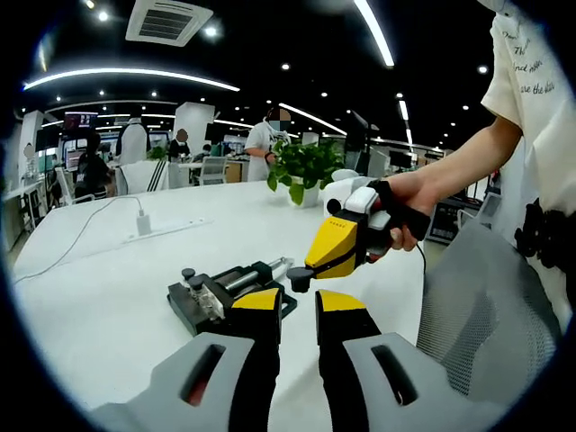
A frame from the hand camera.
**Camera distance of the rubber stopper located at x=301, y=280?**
11.2 centimetres.

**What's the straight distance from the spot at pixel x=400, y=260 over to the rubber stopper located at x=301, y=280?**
40.0 centimetres.

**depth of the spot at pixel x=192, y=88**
369.7 centimetres.

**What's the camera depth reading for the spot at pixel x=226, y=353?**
4.8 centimetres.

